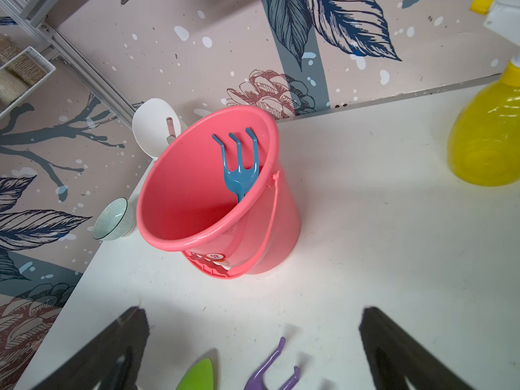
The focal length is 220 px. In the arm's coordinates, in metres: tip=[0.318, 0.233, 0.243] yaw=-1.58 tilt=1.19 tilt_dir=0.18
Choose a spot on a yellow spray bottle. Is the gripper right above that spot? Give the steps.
Yellow spray bottle: at (505, 132)
Where the gripper would land: (337, 361)
Error right in the image ~ 0.225 m
Error up in the image ~ 0.174 m
Image right, in the arm's axes = (cos(yaw), sin(yaw)) = (cos(-1.58), sin(-1.58)) = (-0.009, -1.000)
Image up, in the arm's axes = (-sin(yaw), cos(yaw)) = (1.000, -0.009)
Move = error right * image right + error up * image up = 0.225 * (-0.009, -1.000) + 0.174 * (1.000, -0.009) = (0.172, -0.227) m
Goal = tip + move = (0.318, 0.233) + (0.172, -0.227) = (0.490, 0.006) m
Distance to move = sqrt(0.172**2 + (-0.227)**2) = 0.285 m
Lined up (within 0.02 m)? 0.285 >= 0.02, so no
